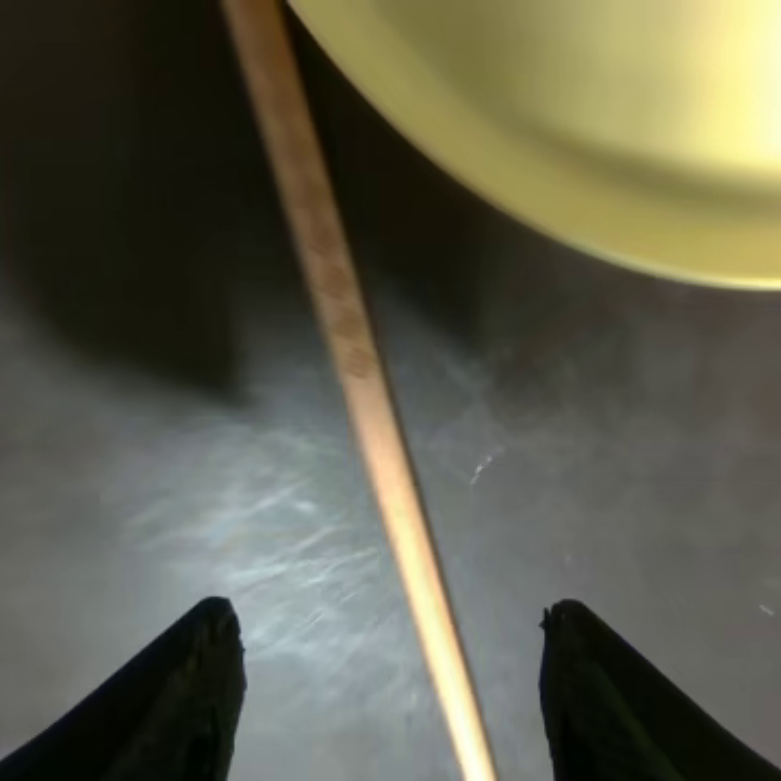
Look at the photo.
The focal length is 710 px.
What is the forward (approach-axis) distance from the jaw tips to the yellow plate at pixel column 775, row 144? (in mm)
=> About 51 millimeters.
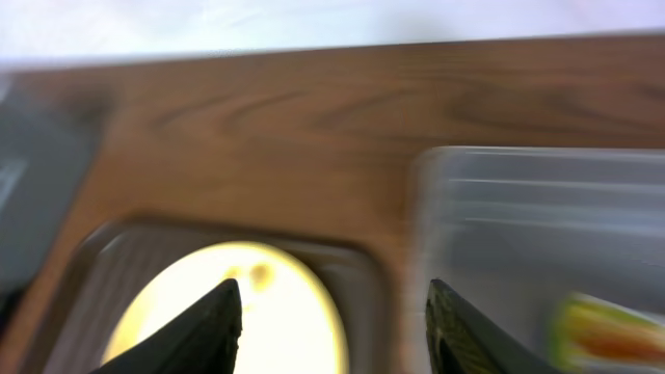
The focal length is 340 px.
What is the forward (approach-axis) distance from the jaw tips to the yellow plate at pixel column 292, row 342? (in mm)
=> About 114 millimeters.
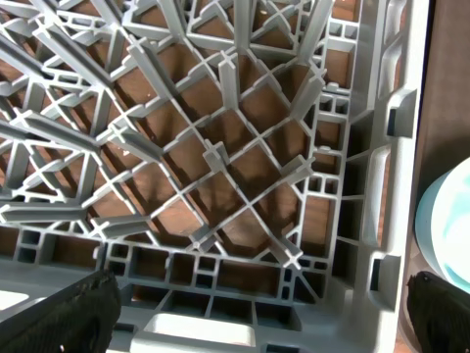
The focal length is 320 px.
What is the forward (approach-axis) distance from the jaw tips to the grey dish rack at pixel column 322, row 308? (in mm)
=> About 102 millimeters.
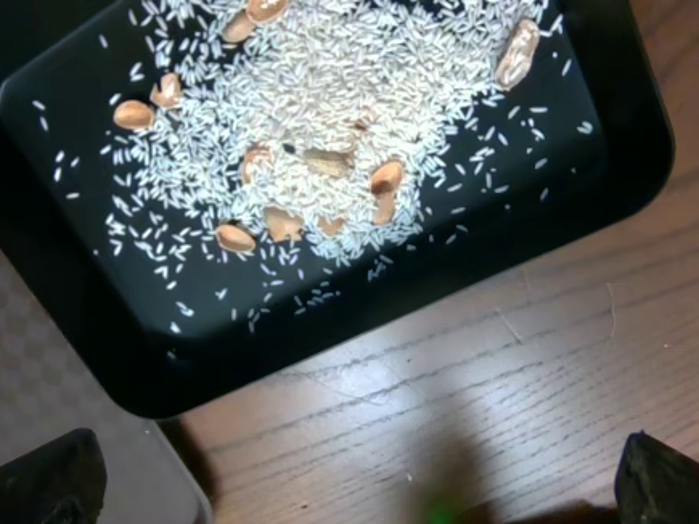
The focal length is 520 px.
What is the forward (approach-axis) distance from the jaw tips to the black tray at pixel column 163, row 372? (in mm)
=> About 166 millimeters.
